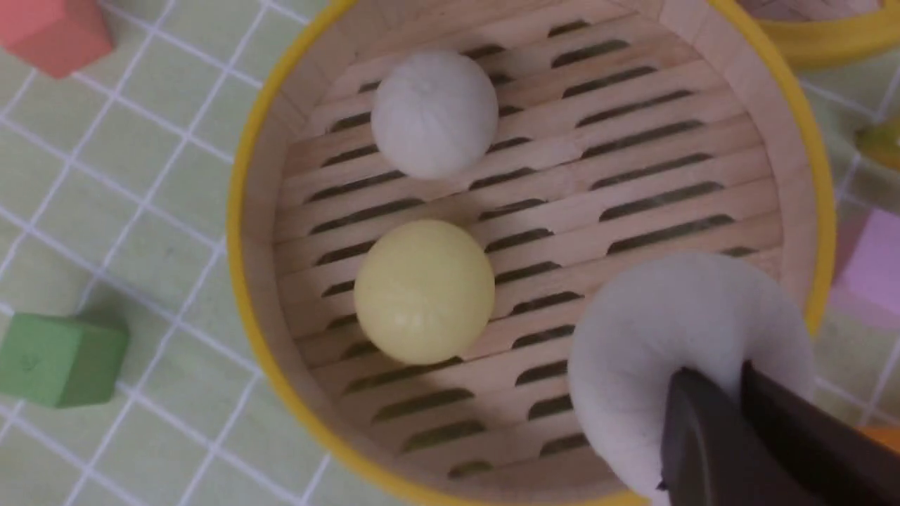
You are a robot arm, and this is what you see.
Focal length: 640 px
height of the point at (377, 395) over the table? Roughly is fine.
Its height is 3 centimeters.
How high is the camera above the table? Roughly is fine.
It's 29 centimeters up.
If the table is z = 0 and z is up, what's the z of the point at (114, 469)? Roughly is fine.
It's 0 centimeters up.
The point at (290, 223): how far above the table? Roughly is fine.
It's 3 centimeters up.
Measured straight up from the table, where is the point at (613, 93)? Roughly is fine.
It's 2 centimeters up.
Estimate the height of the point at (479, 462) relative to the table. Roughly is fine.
It's 3 centimeters up.
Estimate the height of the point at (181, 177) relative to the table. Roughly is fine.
It's 0 centimeters up.
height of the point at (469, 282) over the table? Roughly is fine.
Its height is 6 centimeters.
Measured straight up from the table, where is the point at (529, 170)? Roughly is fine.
Its height is 2 centimeters.
